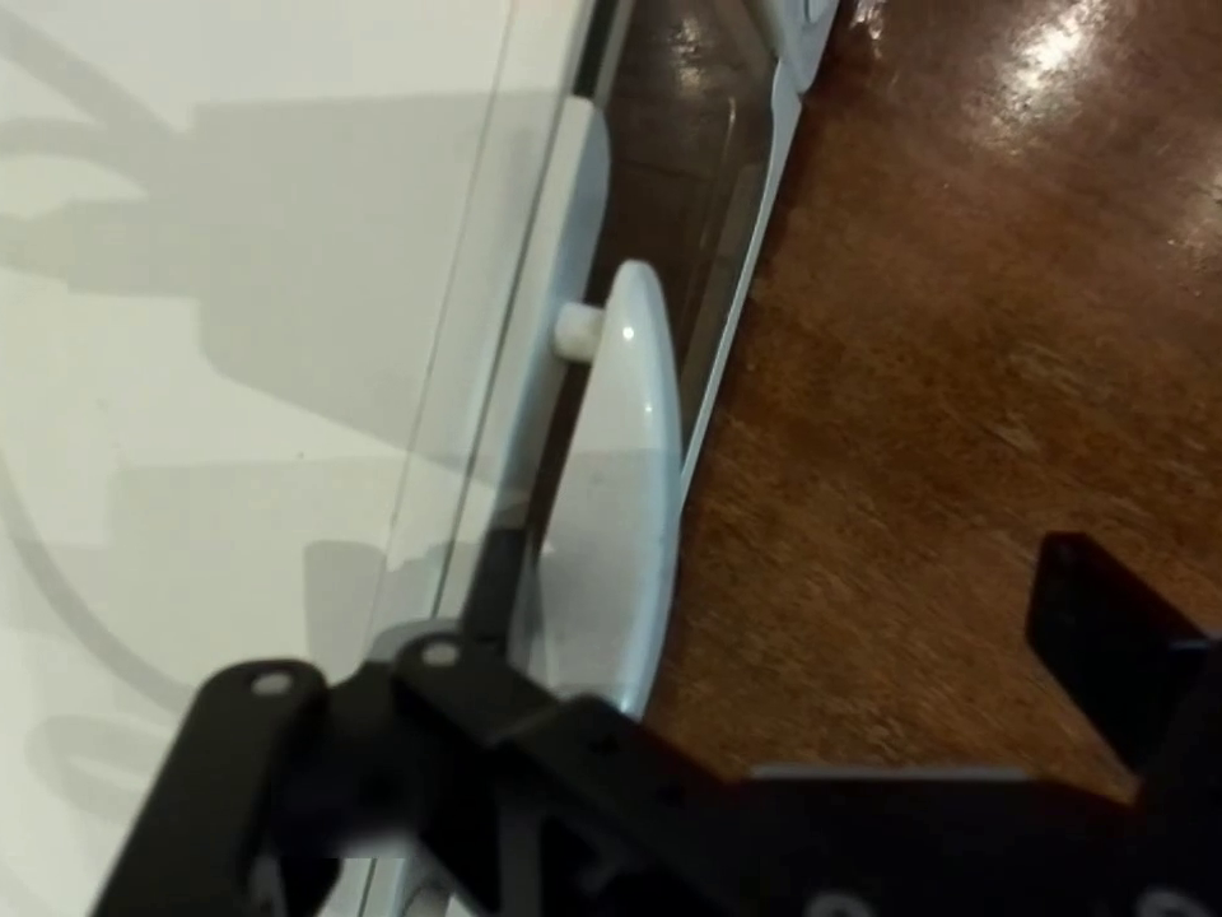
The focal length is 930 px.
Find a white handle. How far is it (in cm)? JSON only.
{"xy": [609, 508], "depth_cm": 16.2}
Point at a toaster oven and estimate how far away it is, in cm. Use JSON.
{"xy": [318, 50], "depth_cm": 15.8}
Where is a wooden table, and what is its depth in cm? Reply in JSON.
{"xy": [993, 382], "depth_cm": 32.2}
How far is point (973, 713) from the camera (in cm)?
33.8
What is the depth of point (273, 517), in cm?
17.5
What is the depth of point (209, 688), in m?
0.107
